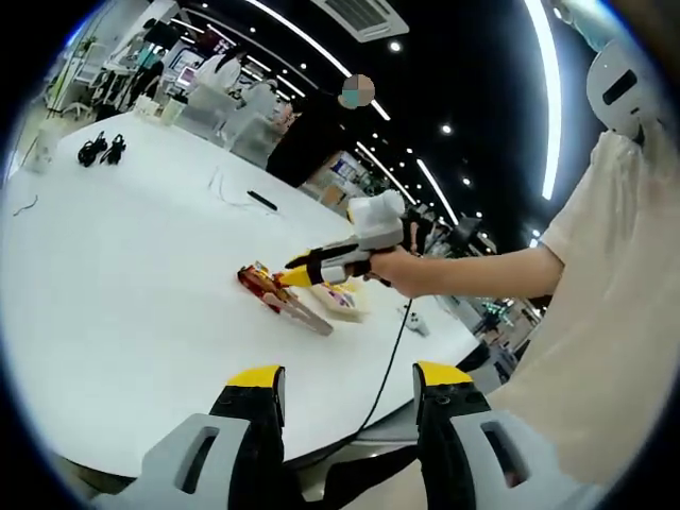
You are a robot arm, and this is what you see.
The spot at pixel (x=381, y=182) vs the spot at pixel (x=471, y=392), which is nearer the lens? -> spot at pixel (x=471, y=392)
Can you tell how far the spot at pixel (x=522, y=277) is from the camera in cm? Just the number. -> 28.1
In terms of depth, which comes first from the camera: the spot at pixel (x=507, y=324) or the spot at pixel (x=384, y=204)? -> spot at pixel (x=384, y=204)
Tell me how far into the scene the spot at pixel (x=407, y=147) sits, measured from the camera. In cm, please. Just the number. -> 458.1
